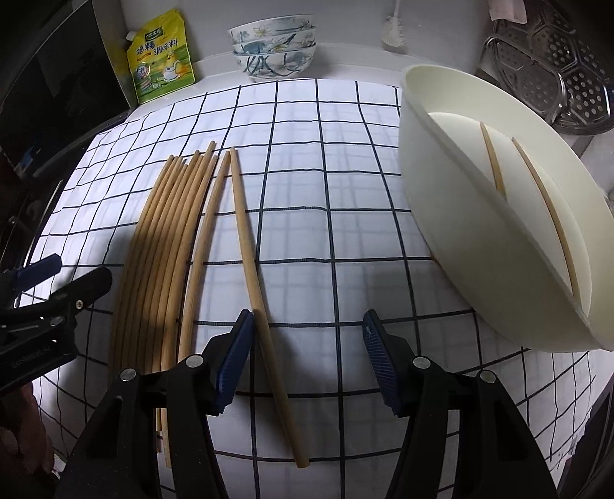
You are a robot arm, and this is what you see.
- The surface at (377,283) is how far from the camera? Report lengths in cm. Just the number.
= 13.8
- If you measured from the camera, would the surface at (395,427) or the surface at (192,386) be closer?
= surface at (192,386)
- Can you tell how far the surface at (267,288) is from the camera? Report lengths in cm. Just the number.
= 13.7
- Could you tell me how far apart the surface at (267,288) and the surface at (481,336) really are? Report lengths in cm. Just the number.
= 14.4
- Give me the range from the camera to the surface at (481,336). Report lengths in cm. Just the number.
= 12.0
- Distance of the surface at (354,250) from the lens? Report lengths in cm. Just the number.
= 14.8
